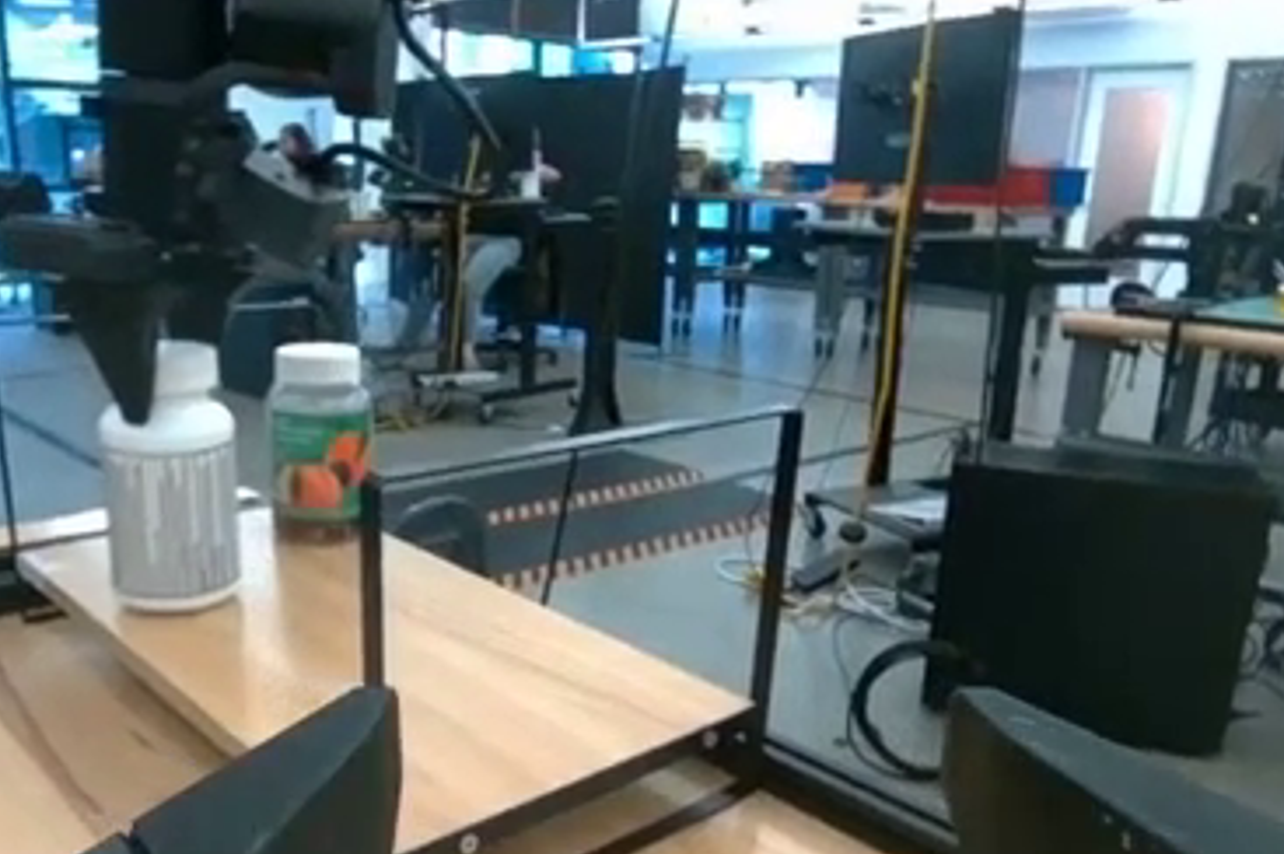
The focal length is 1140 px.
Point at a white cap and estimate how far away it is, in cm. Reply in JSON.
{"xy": [320, 365], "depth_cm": 67.4}
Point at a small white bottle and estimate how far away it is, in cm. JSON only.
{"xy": [173, 456], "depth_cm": 55.7}
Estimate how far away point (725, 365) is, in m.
4.565
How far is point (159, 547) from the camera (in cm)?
57.0
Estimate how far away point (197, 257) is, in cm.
57.9
